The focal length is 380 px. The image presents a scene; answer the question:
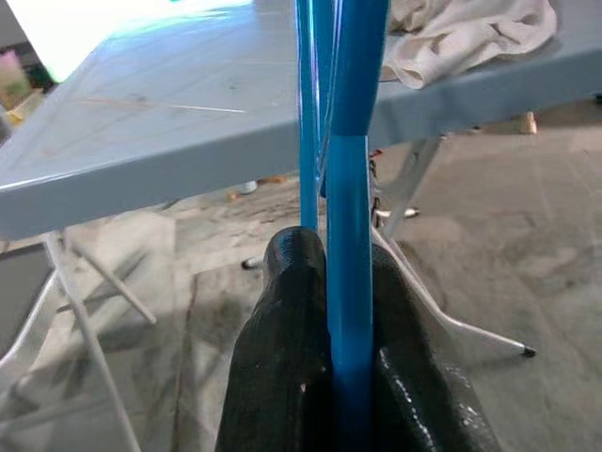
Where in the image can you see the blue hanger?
(347, 188)

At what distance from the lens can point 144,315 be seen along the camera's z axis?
3.516 ft

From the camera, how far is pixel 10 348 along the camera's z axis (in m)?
0.557

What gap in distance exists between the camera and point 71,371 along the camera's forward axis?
1.004 metres

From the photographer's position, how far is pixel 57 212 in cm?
26.4

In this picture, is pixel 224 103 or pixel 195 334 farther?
pixel 195 334

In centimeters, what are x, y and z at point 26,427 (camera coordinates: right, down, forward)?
(-65.3, 47.6, 89.9)

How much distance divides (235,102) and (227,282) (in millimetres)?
928

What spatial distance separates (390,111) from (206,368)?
0.869 metres

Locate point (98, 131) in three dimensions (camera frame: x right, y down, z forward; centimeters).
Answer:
(-15.9, -7.3, 29.4)

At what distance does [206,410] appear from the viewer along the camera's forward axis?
87.7 centimetres

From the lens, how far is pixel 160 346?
1.026m

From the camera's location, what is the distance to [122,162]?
0.830ft

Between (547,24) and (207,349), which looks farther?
(207,349)

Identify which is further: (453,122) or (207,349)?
(207,349)

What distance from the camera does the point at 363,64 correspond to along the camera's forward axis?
2.15 inches

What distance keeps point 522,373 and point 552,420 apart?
9.9 centimetres

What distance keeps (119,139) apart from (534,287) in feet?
3.462
